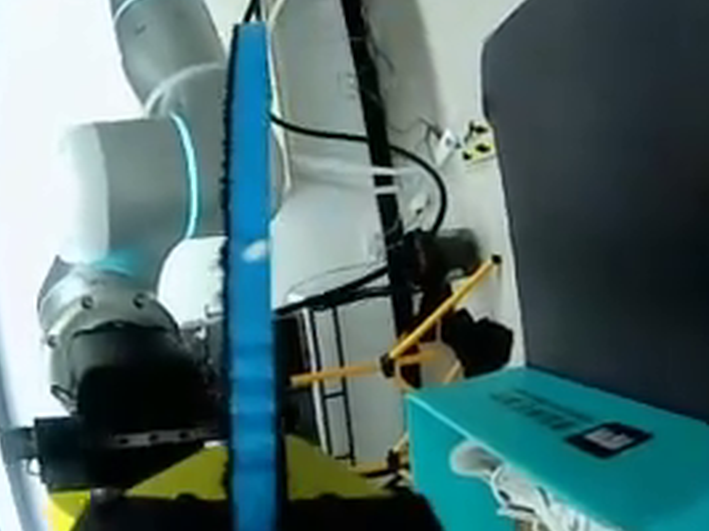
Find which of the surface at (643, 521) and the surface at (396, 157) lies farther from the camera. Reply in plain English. I think the surface at (396, 157).
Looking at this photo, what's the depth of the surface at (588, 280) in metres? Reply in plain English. The camera is 0.53 metres from the surface at (588, 280).
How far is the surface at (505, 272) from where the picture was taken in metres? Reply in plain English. It's roughly 2.22 metres from the lens.
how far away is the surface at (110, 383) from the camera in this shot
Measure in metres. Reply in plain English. Roughly 0.24 metres.
